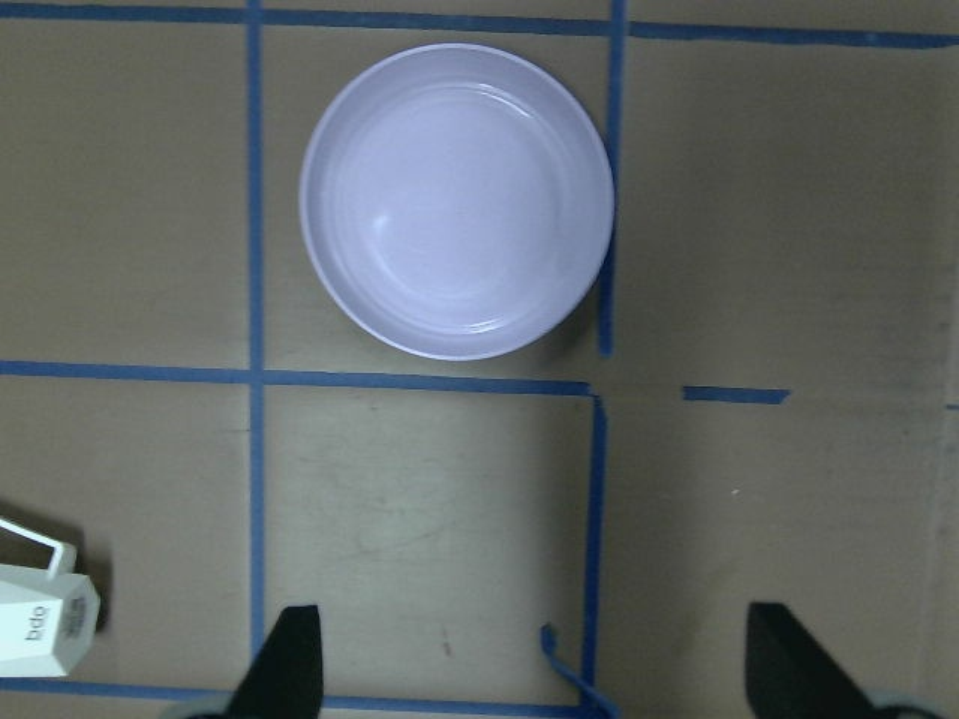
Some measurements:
Q: For the fingers to point straight at the cup located at [42, 622], how much horizontal and vertical travel is needed?
A: left: 297 mm, then down: 140 mm
Q: What's the depth to the cup located at [42, 622]?
A: approx. 444 mm
